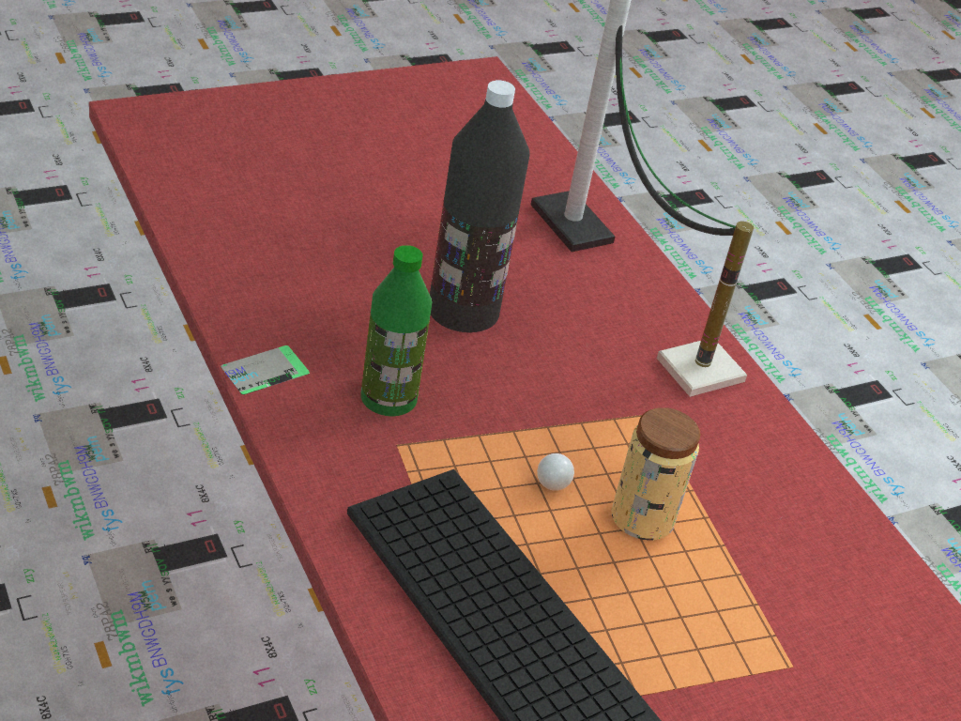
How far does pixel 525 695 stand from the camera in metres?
1.404

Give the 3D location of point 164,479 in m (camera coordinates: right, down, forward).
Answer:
(-0.511, 0.192, 2.464)

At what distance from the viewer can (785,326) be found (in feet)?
9.867

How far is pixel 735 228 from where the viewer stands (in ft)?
5.547

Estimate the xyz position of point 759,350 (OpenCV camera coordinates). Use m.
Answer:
(0.539, -0.019, 2.937)

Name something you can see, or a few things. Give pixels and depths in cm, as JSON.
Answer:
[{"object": "ball", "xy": [556, 471], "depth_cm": 161.0}, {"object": "keyboard", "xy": [494, 606], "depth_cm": 147.9}]

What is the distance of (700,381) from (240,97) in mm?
800

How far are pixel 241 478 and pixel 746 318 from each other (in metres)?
1.089

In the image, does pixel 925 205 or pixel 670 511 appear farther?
pixel 925 205

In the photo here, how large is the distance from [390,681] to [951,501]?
1.564 meters

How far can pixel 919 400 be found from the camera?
2890mm

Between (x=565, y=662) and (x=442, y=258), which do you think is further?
(x=442, y=258)

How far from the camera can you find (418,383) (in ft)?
5.524

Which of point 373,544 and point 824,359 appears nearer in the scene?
point 373,544

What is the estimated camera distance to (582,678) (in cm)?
142.8

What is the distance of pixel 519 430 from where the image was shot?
5.581 ft

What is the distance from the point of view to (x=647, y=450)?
1.527 m

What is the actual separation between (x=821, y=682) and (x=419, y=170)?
916 mm
